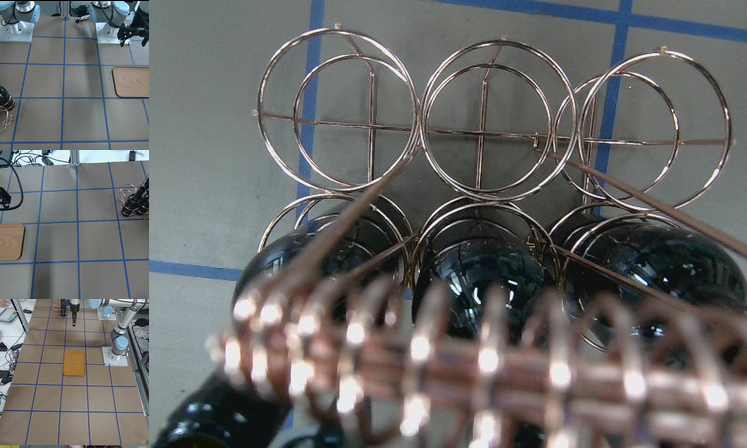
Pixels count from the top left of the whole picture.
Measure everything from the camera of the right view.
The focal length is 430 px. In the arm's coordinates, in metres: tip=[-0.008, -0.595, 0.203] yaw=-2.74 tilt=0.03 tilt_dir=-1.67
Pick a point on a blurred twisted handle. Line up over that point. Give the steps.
Blurred twisted handle: at (477, 364)
Going straight down, the gripper lands at: (477, 356)
Gap right in the image ~ -0.006 m
Gap up in the image ~ 0.030 m
Image right, in the arm's axes = (cos(yaw), sin(yaw)) = (cos(-2.74), sin(-2.74)) = (-0.920, -0.391)
Image up, in the arm's axes = (-sin(yaw), cos(yaw)) = (0.391, -0.920)
Move = gap right * image right + gap up * image up = -0.006 * (-0.920, -0.391) + 0.030 * (0.391, -0.920) = (0.017, -0.025) m
New position = tip + move = (-0.008, -0.595) + (0.017, -0.025) = (0.009, -0.620) m
Length of the move = sqrt(0.017**2 + (-0.025)**2) = 0.030 m
Lined up already (within 0.02 m)? 0.030 >= 0.02, so no
